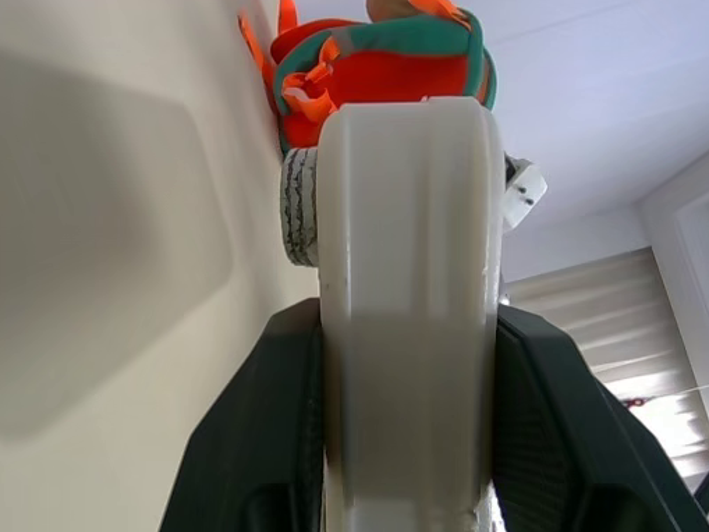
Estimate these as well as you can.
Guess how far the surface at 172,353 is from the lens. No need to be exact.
6 in
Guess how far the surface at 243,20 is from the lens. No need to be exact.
15 in
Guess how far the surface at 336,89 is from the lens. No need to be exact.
16 in
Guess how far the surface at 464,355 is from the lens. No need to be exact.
3 in
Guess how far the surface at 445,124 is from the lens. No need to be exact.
3 in
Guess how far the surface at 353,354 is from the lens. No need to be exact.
3 in
